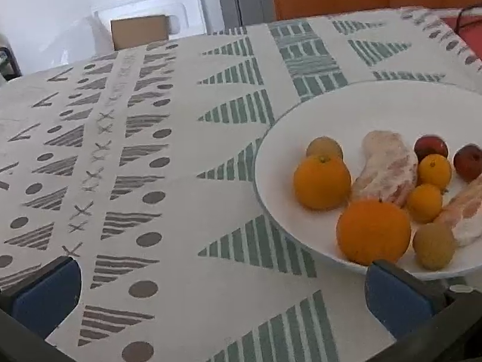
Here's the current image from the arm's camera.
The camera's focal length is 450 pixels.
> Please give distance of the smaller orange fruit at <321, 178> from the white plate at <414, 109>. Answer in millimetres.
123 mm
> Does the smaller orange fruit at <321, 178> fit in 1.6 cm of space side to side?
no
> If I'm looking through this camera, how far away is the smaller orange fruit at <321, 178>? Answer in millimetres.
282 mm
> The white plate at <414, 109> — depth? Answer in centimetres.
34.1 cm
